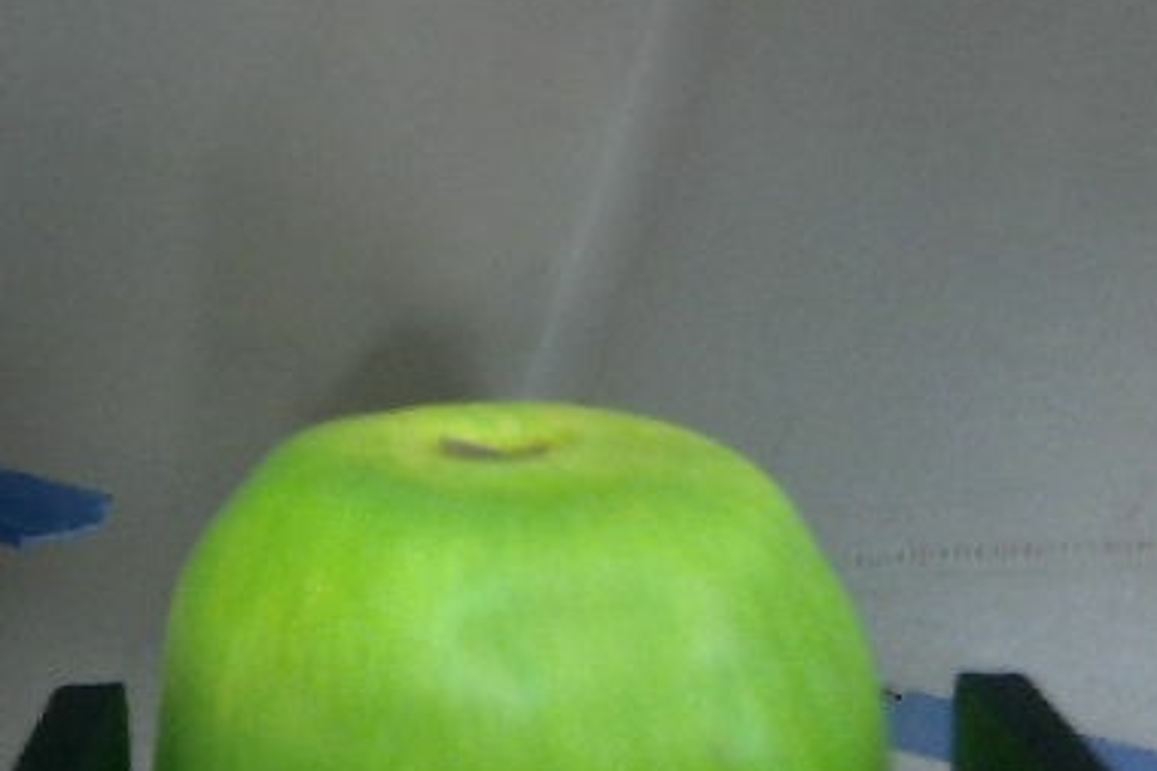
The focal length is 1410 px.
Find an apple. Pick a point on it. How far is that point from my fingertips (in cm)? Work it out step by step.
Where the fingertips would meet: at (531, 713), depth ≈ 16.0 cm
Apple: at (519, 665), depth ≈ 13.5 cm
Forward = object depth - fingertip depth = 13.5 - 16.0 = -2.5 cm
Right of the fingertips ≈ -0.3 cm
Down from the fingertips ≈ -1.4 cm
Total distance = √(forward² + right² + down²) = √((-2.5)² + (-0.3)² + (-1.4)²) = 2.9 cm
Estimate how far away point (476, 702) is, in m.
0.133
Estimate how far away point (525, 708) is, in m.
0.133
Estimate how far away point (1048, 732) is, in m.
0.131
